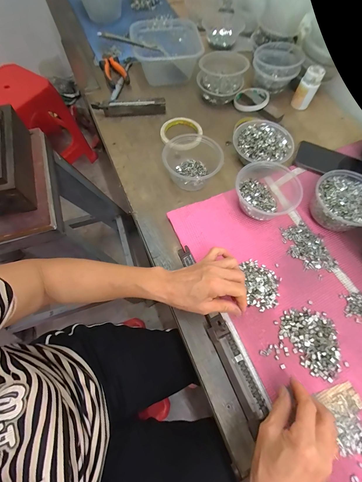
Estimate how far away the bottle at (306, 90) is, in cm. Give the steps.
Opposite edges: (320, 65), (295, 109)
Real size ~ 12.3 cm
Size in pixels = sqrt((320 - 295)**2 + (109 - 65)**2) = 51 px
Focal length ~ 230 px
Depth = focal length * real size / size in pixels = 230 * 12.3 / 51 = 55.5 cm
